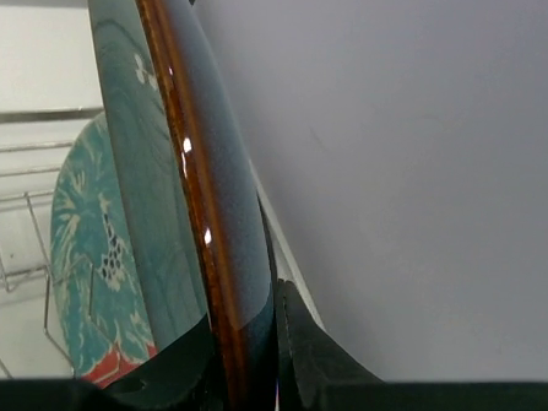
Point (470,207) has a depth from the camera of 37 cm.
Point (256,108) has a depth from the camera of 56 cm.
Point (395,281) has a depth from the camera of 44 cm.
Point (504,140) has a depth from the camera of 34 cm.
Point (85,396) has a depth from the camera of 3 cm.
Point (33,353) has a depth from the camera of 36 cm.
